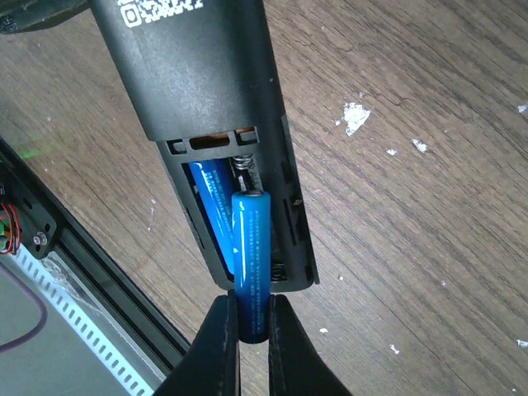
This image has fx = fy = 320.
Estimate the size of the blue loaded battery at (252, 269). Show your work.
Physical size ~ 4.4 cm
Edge pixels: (251, 190), (254, 342)
Apparent size = sqrt((254 - 251)**2 + (342 - 190)**2) = 152 px
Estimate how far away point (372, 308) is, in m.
0.233
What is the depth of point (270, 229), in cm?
8.9
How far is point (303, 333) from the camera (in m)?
0.070
